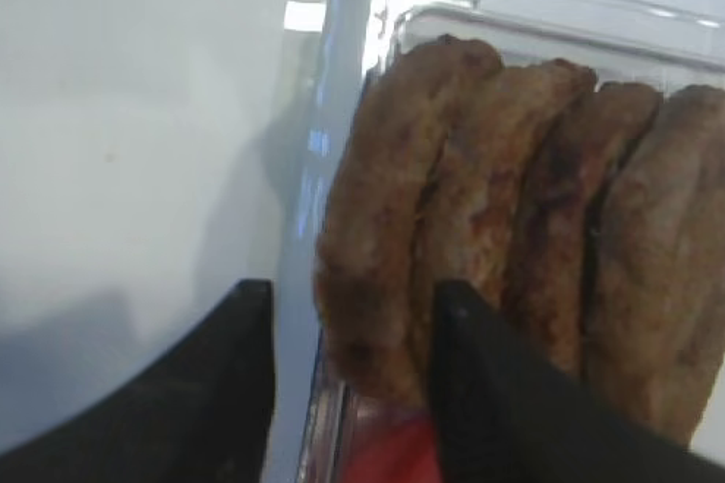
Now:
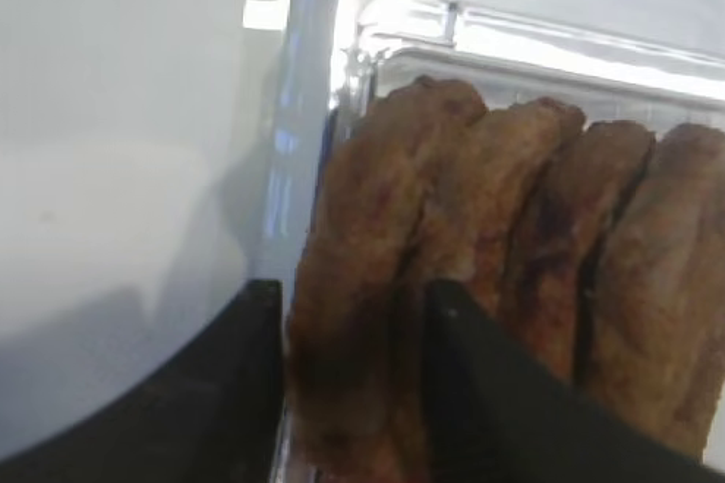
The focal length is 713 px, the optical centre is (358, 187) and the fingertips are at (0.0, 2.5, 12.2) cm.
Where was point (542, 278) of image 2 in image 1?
[551, 217]
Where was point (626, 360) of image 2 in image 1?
[627, 292]
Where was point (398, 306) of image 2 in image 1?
[418, 236]
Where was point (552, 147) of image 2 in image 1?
[565, 102]
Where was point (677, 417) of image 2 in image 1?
[680, 361]
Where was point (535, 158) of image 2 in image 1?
[547, 110]
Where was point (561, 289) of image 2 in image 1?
[569, 227]
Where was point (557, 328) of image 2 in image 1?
[564, 263]
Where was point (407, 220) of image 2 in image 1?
[427, 158]
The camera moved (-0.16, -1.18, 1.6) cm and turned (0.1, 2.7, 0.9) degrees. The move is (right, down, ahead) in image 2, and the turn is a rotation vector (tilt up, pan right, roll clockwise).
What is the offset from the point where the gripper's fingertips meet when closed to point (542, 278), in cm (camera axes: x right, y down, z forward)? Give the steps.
Same point in image 1: (551, 217)
Lens distortion: small
Without the rotation = (551, 217) rotated by (-0.1, -2.7, -0.9) degrees = (516, 215)
Disparity in y = 215 − 278 = -63 px
Pixels from centre = 215 − 187 = 28 px
Depth = (focal length × move down − pixels from centre × move ahead) ÷ disparity = (713 × (-1.18) − 28 × 1.6) ÷ (-63) = (-841.34 − 44.8) ÷ (-63) = -886.14 ÷ (-63) = 14.1 cm
Right of the camera = (x − centre x) × depth ÷ focal length = (542 − 358) × 14.1 ÷ 713 = 3.6 cm
Down from the camera = (y − centre y) × depth ÷ focal length = (278 − 187) × 14.1 ÷ 713 = 1.8 cm
Offset = (right, down, depth) − fingertips = (3.6, 1.8, 14.1) − (0.0, 2.5, 12.2) = (3.6, -0.7, 1.9) cm
Between the fingers? no
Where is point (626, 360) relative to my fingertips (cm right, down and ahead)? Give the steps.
Same point in image 1: (627, 292)
Lens distortion: small
Without the rotation = (627, 292) rotated by (-0.1, -2.7, -0.9) degrees = (591, 288)
Disparity in y = 288 − 360 = -72 px
Pixels from centre = 288 − 187 = 101 px
Depth = (focal length × move down − pixels from centre × move ahead) ÷ disparity = (713 × (-1.18) − 101 × 1.6) ÷ (-72) = (-841.34 − 161.6) ÷ (-72) = -1002.94 ÷ (-72) = 13.9 cm
Right of the camera = (x − centre x) × depth ÷ focal length = (626 − 358) × 13.9 ÷ 713 = 5.2 cm
Down from the camera = (y − centre y) × depth ÷ focal length = (360 − 187) × 13.9 ÷ 713 = 3.4 cm
Offset = (right, down, depth) − fingertips = (5.2, 3.4, 13.9) − (0.0, 2.5, 12.2) = (5.2, 0.9, 1.7) cm
Between the fingers? no
